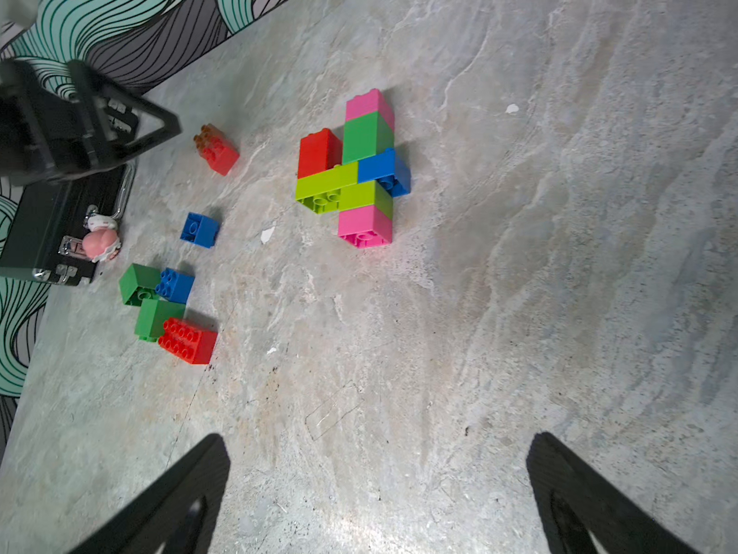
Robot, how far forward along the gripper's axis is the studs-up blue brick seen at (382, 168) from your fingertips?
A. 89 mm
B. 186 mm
B
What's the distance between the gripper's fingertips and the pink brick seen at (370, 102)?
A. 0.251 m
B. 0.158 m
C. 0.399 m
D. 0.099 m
A
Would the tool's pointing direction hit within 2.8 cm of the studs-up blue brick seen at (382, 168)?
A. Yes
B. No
B
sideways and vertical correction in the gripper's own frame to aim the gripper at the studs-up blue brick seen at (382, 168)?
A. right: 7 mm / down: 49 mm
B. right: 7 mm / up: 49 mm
B
